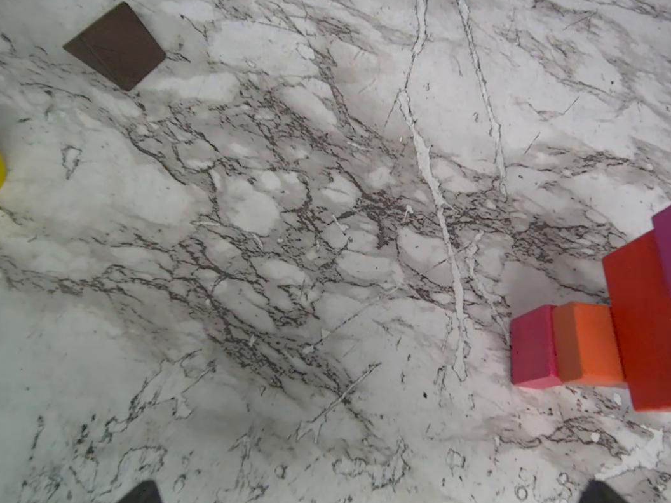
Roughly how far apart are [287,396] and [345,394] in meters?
0.025

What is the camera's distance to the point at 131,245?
195mm

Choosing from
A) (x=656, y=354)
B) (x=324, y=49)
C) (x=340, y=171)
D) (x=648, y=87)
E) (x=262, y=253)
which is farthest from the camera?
(x=648, y=87)

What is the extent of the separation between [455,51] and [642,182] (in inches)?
5.60

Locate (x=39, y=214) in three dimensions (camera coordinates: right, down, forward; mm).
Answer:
(-126, -15, 194)

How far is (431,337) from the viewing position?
20.0 centimetres

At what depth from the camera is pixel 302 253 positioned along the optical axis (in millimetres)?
206

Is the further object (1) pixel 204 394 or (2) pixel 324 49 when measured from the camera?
(2) pixel 324 49

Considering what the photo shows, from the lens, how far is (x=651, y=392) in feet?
0.478

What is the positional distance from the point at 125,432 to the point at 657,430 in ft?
0.801

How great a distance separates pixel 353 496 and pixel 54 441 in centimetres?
11.4

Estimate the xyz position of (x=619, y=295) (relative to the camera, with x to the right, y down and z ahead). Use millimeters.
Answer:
(115, 16, 164)

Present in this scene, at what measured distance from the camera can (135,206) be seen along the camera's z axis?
0.202 metres

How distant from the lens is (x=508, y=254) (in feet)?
0.733

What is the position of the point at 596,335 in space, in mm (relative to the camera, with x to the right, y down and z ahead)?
(105, 32, 163)

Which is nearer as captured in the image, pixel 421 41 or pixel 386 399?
pixel 386 399

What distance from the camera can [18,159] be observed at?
0.664 feet

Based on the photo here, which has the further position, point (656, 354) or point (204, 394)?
point (204, 394)

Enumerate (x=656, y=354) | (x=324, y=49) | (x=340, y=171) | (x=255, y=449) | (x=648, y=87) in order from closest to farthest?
(x=656, y=354), (x=255, y=449), (x=340, y=171), (x=324, y=49), (x=648, y=87)

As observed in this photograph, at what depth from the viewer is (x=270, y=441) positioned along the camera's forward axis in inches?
6.85

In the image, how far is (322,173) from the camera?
0.224 metres

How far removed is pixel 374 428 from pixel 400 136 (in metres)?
0.146

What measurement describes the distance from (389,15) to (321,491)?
0.257 m
